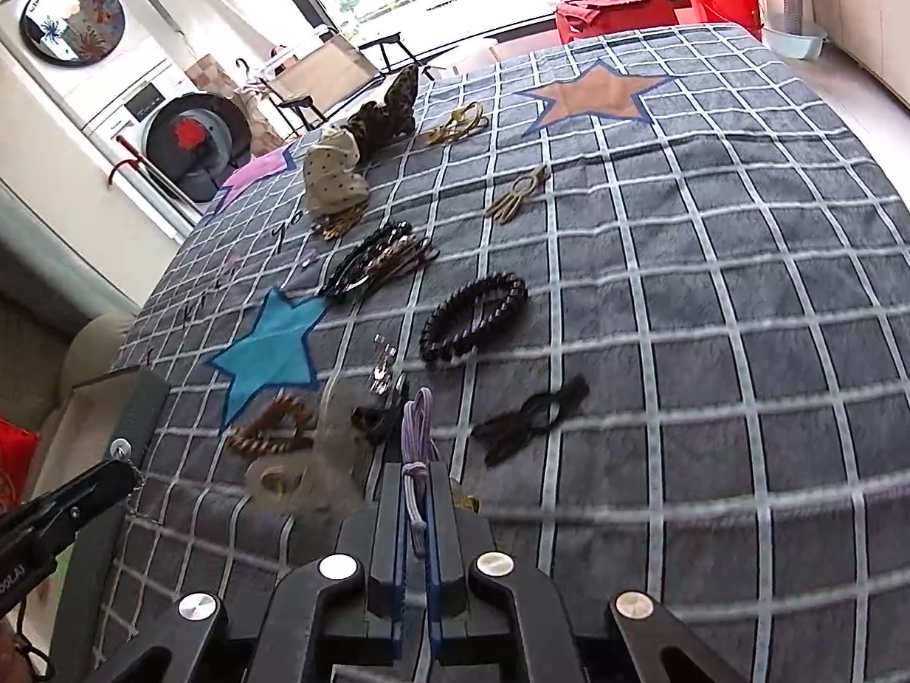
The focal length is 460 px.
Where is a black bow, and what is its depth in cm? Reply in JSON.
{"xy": [530, 424], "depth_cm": 19.1}
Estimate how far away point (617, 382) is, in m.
0.18
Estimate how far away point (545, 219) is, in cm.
25.7
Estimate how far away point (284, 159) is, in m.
0.57
